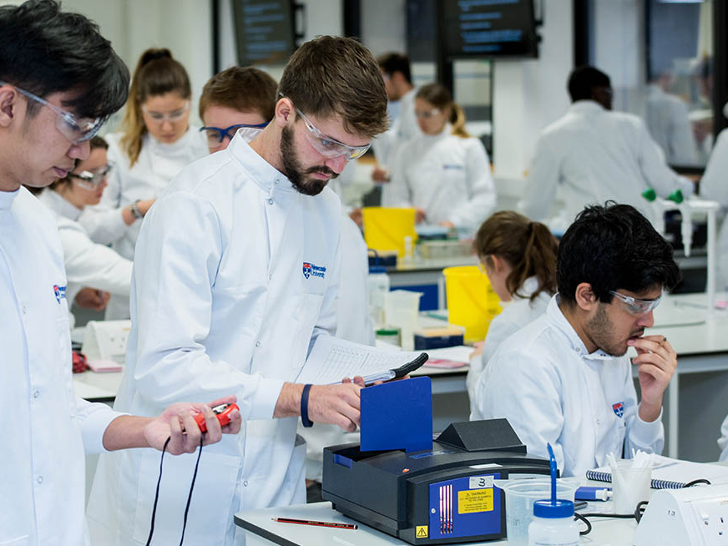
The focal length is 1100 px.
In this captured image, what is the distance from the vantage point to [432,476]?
198 centimetres

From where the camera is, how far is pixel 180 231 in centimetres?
211

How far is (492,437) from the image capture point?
2.17 m

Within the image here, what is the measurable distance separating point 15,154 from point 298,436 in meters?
1.07

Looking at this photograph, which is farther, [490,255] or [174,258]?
[490,255]

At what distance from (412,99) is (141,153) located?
3218 millimetres

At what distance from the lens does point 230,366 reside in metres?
2.13

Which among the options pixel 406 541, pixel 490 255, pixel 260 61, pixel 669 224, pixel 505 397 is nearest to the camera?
pixel 406 541

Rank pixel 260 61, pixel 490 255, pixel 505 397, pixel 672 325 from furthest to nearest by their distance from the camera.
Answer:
pixel 260 61
pixel 672 325
pixel 490 255
pixel 505 397

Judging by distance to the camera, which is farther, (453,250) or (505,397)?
(453,250)

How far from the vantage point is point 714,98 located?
678 centimetres

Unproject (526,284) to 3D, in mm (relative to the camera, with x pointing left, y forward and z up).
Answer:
(-516, 3523, -36)

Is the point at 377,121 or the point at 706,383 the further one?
the point at 706,383

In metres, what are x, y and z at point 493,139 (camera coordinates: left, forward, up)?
(-0.94, 7.97, 0.97)

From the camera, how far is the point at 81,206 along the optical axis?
170 inches

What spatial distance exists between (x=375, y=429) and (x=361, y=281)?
892 mm

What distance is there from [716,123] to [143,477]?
17.8ft

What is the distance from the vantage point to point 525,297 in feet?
11.5

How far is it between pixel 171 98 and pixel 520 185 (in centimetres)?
364

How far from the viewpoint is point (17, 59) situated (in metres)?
1.49

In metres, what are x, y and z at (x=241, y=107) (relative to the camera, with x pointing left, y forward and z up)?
(0.31, 2.79, 0.42)

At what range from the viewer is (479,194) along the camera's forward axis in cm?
684

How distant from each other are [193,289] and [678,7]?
5.89 metres
